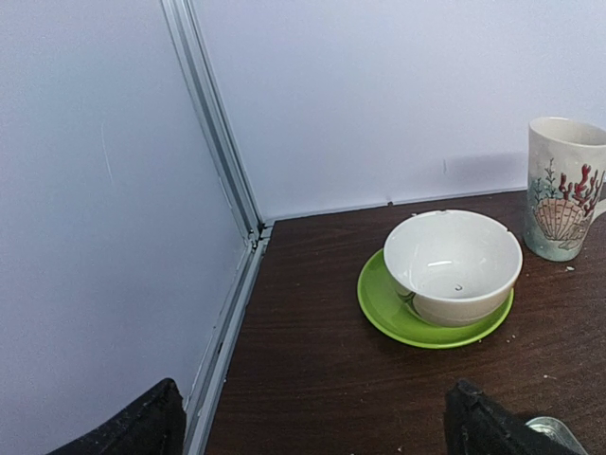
From the camera's view, which way should the gripper move to get away from the shell-print mug: left or right? left
Is the shell-print mug closest to the left or right edge of the photo? right
